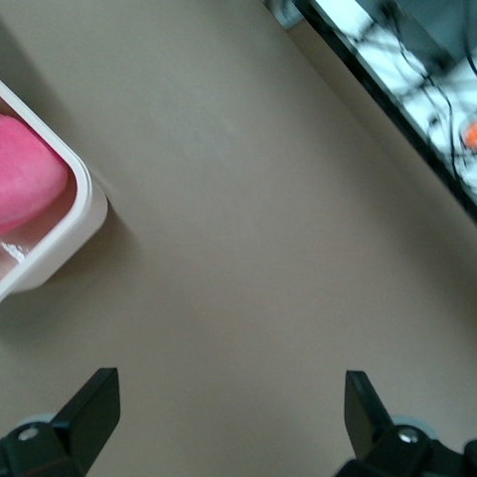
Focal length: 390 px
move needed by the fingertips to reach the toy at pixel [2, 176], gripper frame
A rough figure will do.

Left: 299 mm; up: 101 mm; forward: 312 mm

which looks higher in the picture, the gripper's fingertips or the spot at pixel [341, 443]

The gripper's fingertips

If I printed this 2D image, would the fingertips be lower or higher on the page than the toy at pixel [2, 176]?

Lower

